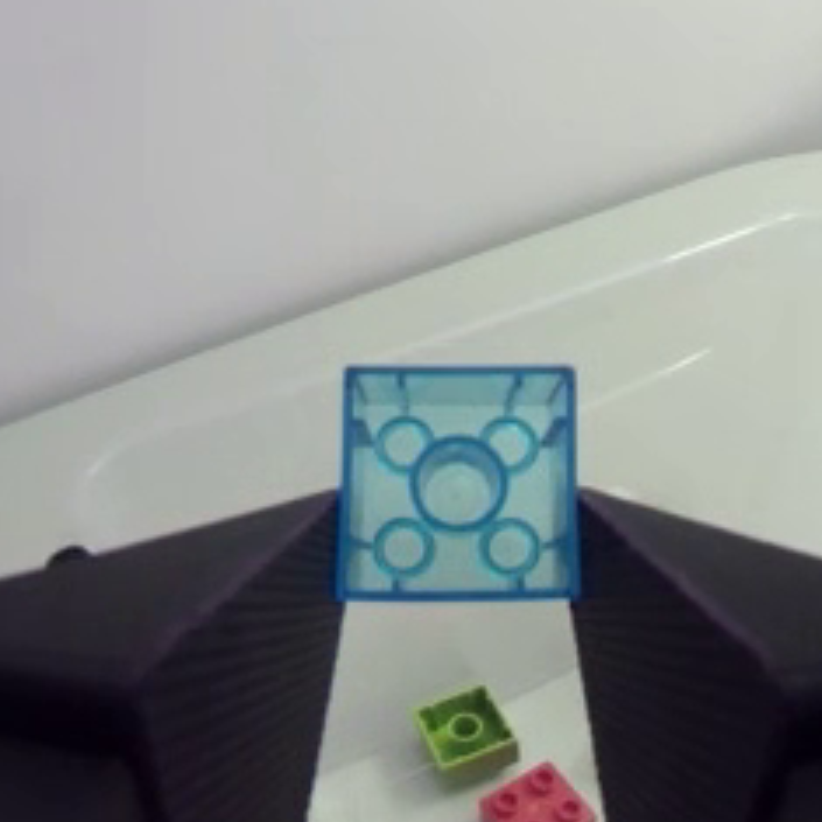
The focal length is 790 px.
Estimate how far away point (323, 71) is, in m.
0.512
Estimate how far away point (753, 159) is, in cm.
78.6
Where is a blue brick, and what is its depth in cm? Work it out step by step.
Position in the image: (463, 484)
Edges: (341, 482), (575, 482)
Size in the image = 575 − 341 = 234 px
True size ≈ 3.2 cm
Distance = focal length × true size / size in the image = 790 × 3.2 / 234 = 10.8 cm
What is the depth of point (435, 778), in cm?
27.6
